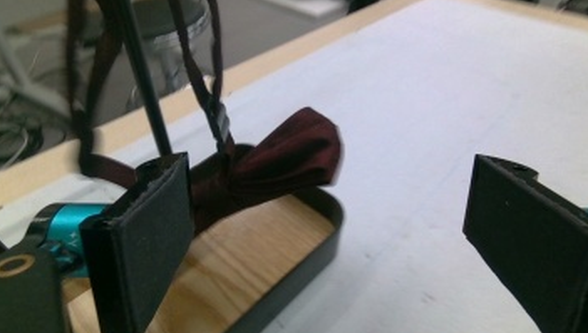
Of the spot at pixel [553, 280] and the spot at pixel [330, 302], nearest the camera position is the spot at pixel [553, 280].
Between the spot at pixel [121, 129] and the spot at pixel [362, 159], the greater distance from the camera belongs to the spot at pixel [121, 129].
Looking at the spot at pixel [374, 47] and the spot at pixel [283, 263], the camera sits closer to the spot at pixel [283, 263].
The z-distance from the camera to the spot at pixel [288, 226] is 22.3 cm.
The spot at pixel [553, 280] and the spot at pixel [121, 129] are 33.8 cm apart.
